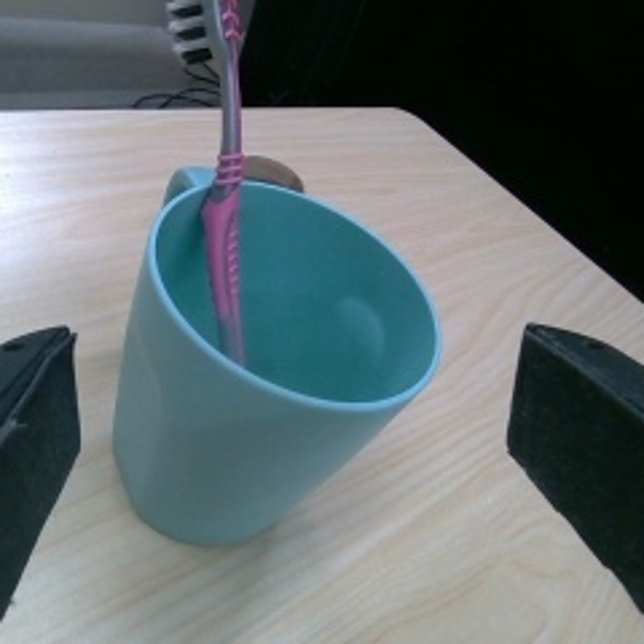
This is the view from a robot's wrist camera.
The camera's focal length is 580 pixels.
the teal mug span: 11.9 centimetres.
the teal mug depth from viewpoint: 14.7 centimetres.
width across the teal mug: 7.6 centimetres.
